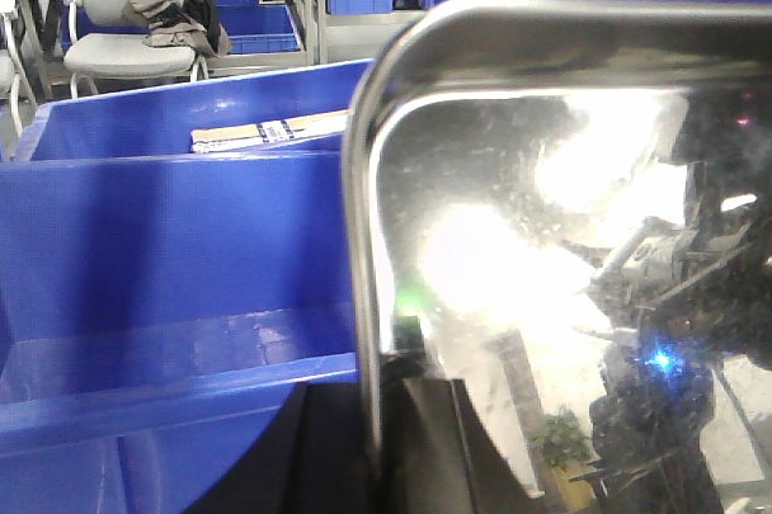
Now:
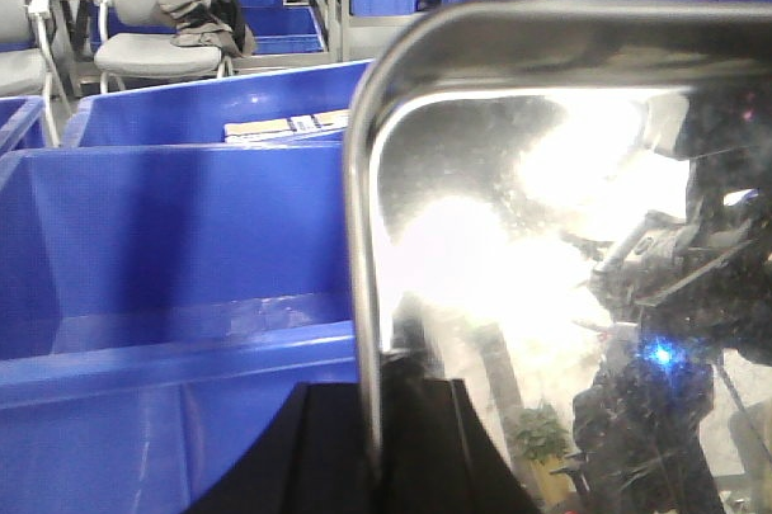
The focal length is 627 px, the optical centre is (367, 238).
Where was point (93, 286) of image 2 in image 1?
[47, 307]
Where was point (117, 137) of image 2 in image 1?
[76, 147]
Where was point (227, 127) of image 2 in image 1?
[194, 134]
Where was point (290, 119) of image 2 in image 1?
[260, 125]
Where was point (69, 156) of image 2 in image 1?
[18, 171]
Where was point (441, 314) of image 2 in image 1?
hidden
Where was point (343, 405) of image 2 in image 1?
on the gripper
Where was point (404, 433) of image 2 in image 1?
on the gripper
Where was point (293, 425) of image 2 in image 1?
on the gripper
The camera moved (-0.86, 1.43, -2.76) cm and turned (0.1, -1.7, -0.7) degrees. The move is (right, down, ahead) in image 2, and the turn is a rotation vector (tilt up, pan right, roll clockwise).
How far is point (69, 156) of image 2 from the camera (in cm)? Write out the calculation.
In image 1: (18, 171)
Lens distortion: small
Without the rotation = (18, 171) rotated by (-0.1, 1.7, 0.7) degrees = (43, 169)
Shift in x = 43 − 69 = -26 px
Pixels from centre = 43 − 367 = -324 px
Depth = (focal length × move right − pixels from centre × move ahead) / shift = (627 × (-0.86) − (-324) × (-2.76)) / (-26) = (-539.22 − 894.24) / (-26) = -1433.46 / (-26) = 55.1 cm
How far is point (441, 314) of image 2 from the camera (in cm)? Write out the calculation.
In image 1: hidden, so can't triangulate
Depth ≈ 16.0 cm
